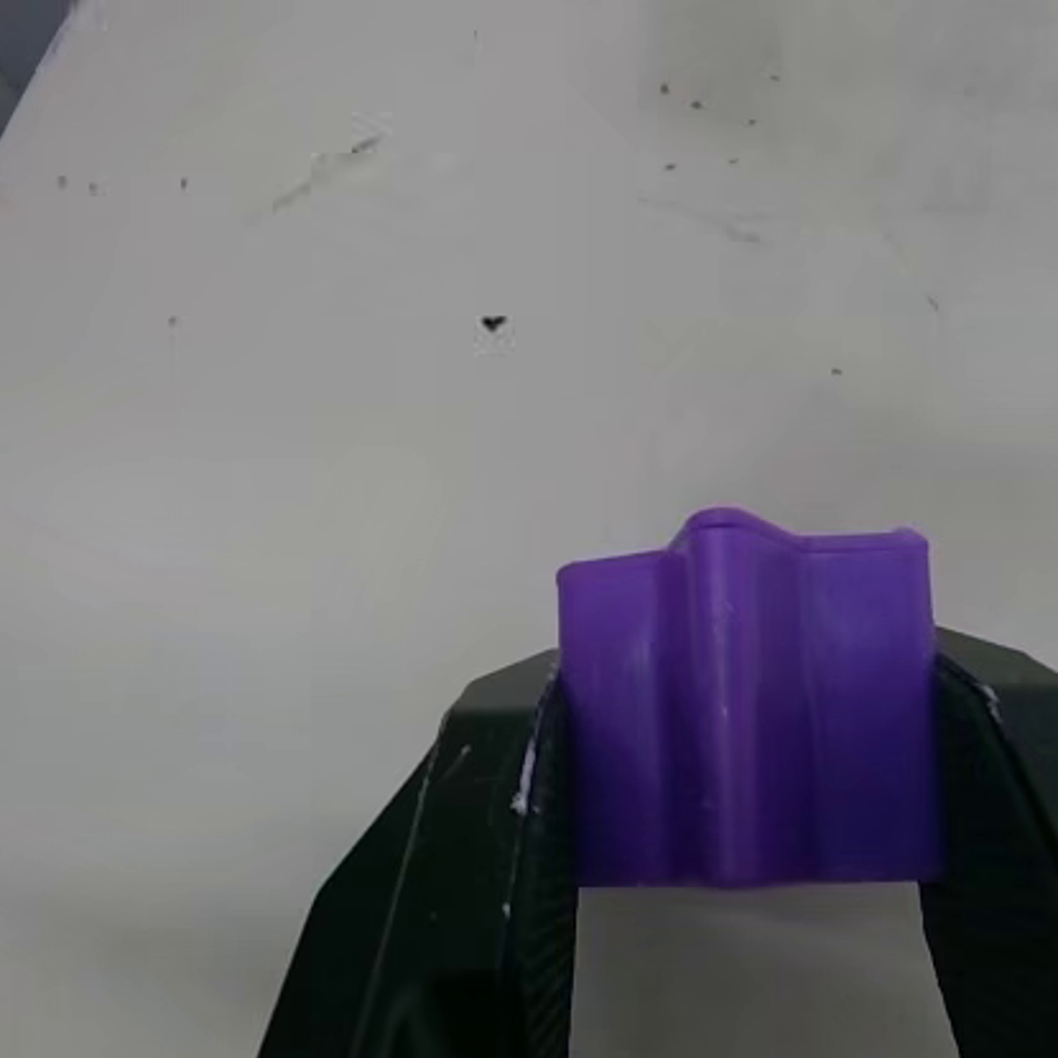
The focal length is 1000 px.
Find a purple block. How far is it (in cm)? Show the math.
Pixel: (745, 707)
Opposite edges: (743, 510), (752, 885)
Size in pixels = √((752 - 743)² + (885 - 510)²) = 375 px
Physical size ≈ 2.9 cm
Depth = focal length × physical size / size in pixels = 1000 × 2.9 / 375 = 7.7 cm
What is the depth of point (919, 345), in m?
0.12
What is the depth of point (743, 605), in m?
0.08
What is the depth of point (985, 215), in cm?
12.7
